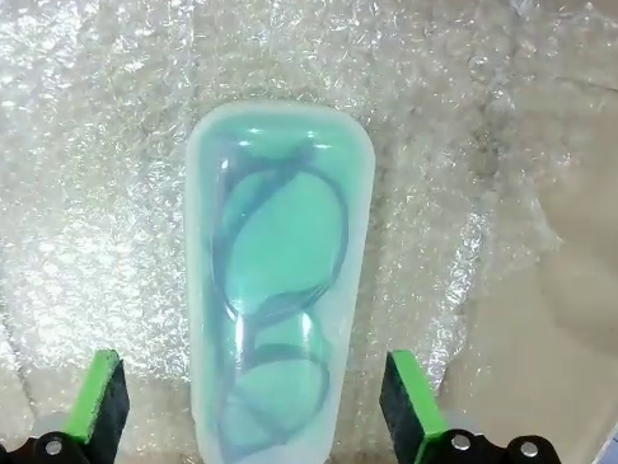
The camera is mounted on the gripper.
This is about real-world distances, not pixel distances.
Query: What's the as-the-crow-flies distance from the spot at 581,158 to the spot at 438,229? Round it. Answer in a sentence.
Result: The direct distance between the spot at 581,158 and the spot at 438,229 works out to 7 cm.
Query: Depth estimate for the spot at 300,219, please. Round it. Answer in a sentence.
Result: In this image, the depth of the spot at 300,219 is roughly 15 cm.
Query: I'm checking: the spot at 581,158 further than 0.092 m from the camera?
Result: Yes.
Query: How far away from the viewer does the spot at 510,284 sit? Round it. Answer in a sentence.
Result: The range from the camera to the spot at 510,284 is 16 cm.
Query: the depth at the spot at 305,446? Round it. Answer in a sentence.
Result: The spot at 305,446 sits 19 cm from the camera.
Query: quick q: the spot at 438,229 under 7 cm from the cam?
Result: No.
